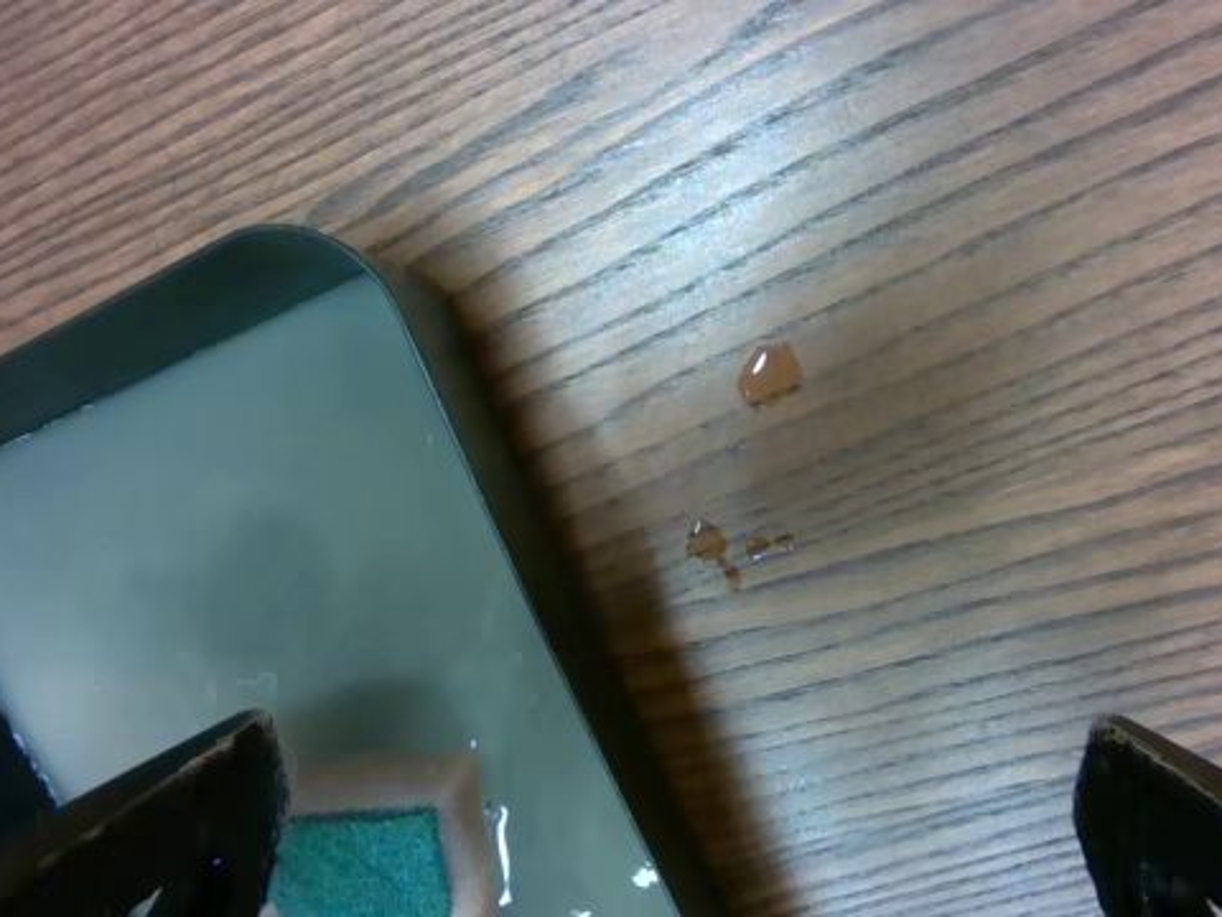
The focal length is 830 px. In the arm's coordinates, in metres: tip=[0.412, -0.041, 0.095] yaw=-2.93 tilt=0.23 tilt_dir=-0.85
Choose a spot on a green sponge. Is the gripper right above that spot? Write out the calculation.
Green sponge: at (360, 857)
Where the gripper would land: (727, 509)
Error right in the image: about -0.083 m
Error up in the image: about -0.080 m
Image right, in the arm's axes = (cos(yaw), sin(yaw)) = (cos(-2.93), sin(-2.93)) = (-0.978, -0.210)
Image up, in the arm's axes = (-sin(yaw), cos(yaw)) = (0.210, -0.978)
Move = error right * image right + error up * image up = -0.083 * (-0.978, -0.210) + (-0.080) * (0.210, -0.978) = (0.064, 0.096) m
Target = tip + move = (0.412, -0.041) + (0.064, 0.096) = (0.476, 0.055) m
Length of the move = sqrt(0.064^2 + 0.096^2) = 0.115 m
Lined up (within 0.02 m)? 0.115 >= 0.02, so no
